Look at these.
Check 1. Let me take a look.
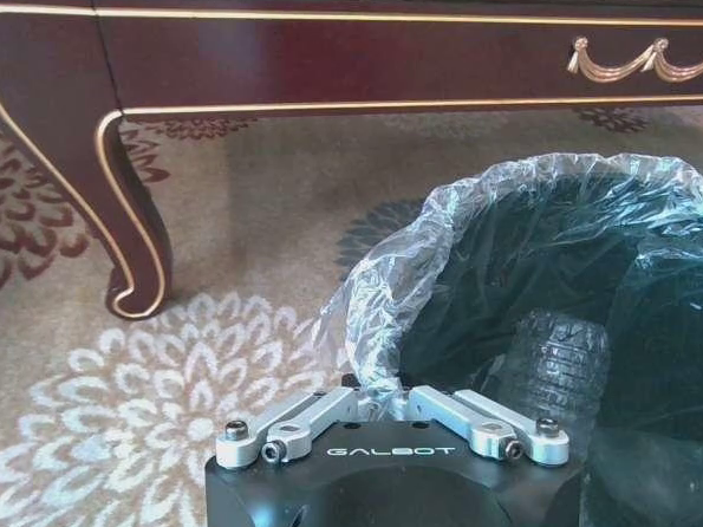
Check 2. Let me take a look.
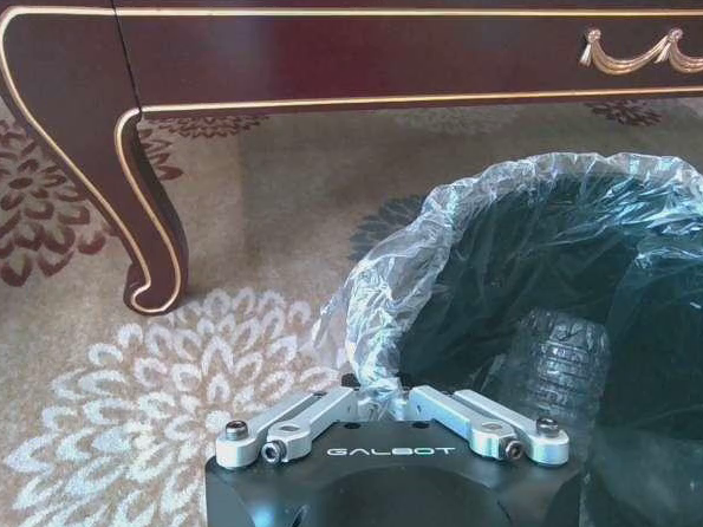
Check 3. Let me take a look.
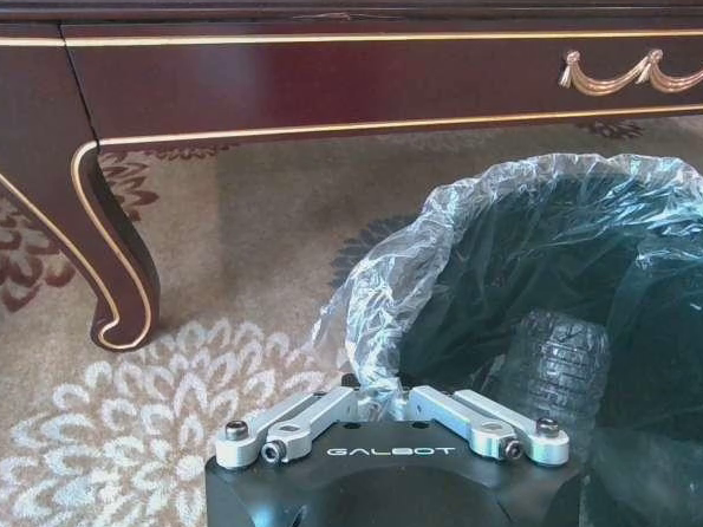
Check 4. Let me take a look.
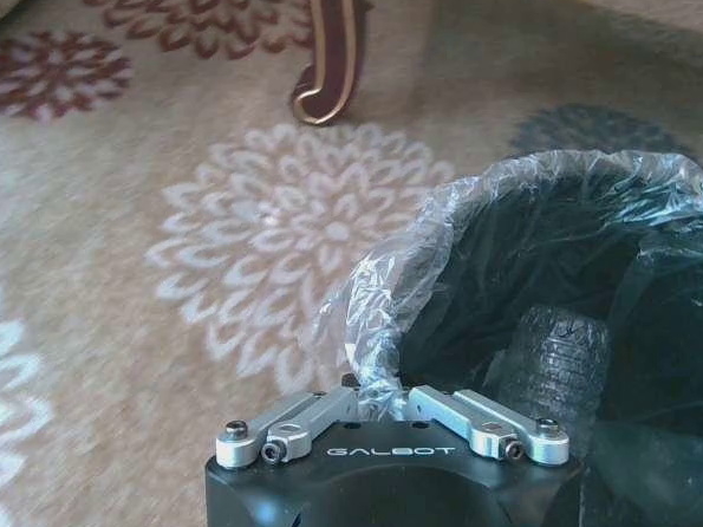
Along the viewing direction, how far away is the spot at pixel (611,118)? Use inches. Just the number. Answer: 33.0
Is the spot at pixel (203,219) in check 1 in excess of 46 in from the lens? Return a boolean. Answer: False
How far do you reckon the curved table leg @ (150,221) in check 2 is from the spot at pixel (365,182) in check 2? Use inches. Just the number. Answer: 19.7
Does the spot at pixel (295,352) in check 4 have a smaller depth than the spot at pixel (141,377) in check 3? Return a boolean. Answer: True
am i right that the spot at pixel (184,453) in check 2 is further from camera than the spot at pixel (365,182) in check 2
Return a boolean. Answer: False
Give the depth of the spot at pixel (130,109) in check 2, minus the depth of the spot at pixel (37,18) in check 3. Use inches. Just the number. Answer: 4.1
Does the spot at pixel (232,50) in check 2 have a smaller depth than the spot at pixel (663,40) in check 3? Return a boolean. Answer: True
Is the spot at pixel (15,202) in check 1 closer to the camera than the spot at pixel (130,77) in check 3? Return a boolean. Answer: False
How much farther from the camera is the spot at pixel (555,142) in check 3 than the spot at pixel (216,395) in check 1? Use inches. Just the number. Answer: 24.8
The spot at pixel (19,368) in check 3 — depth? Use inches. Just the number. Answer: 24.5
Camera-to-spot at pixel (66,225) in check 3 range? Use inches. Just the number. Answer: 19.9
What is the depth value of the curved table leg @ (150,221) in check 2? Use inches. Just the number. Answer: 23.0
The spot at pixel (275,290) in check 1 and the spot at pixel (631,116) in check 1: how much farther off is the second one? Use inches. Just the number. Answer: 24.3
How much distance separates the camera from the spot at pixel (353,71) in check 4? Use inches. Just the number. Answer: 25.4
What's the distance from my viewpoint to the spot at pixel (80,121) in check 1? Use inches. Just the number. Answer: 18.6
